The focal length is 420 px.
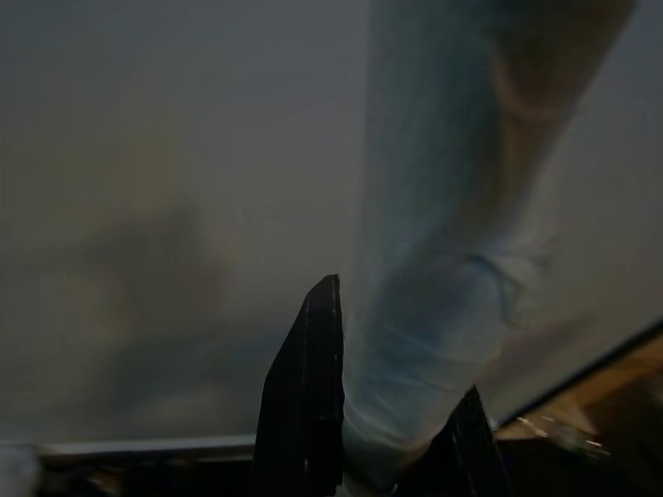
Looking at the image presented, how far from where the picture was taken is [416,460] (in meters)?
0.068

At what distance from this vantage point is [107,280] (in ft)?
1.117

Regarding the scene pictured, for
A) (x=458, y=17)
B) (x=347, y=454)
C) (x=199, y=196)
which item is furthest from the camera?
(x=199, y=196)

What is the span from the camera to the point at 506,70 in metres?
0.045

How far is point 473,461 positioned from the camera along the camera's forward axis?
64 mm

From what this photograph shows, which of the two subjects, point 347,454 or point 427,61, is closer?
point 427,61

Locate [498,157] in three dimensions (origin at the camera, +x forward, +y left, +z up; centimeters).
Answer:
(5.0, -2.0, 1.1)

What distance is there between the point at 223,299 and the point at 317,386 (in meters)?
0.320

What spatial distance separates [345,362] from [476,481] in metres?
0.026

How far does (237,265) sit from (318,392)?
0.289 meters

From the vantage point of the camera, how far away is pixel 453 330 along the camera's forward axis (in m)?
0.058

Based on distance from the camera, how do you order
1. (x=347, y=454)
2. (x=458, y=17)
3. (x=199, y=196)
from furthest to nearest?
(x=199, y=196) → (x=347, y=454) → (x=458, y=17)

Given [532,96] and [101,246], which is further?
[101,246]

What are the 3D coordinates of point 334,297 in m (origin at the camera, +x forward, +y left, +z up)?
(0.089, 0.000, -0.011)

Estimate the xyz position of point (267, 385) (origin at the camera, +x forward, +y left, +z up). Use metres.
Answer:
(0.074, 0.011, -0.024)

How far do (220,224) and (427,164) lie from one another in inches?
11.05

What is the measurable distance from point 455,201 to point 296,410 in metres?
0.040

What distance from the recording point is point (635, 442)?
0.873 meters

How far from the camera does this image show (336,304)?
0.086m

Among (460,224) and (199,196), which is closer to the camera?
(460,224)

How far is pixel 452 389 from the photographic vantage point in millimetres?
62

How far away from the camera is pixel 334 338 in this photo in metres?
0.078

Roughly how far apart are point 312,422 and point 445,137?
0.045m
